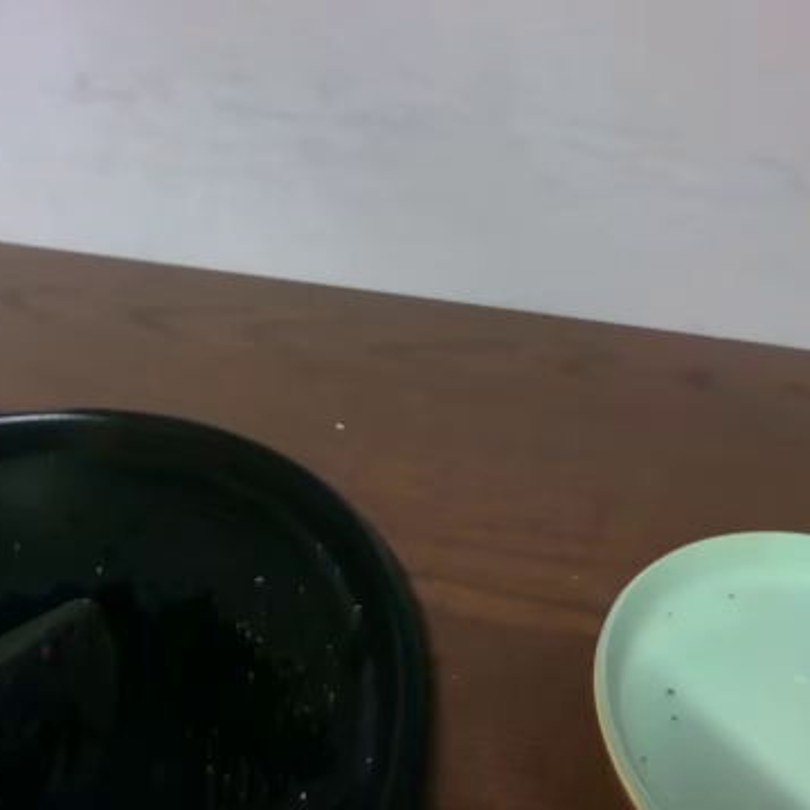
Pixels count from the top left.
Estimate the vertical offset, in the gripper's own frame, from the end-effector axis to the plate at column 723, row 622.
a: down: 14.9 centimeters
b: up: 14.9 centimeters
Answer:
a
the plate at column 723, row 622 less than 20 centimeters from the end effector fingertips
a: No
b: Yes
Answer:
a
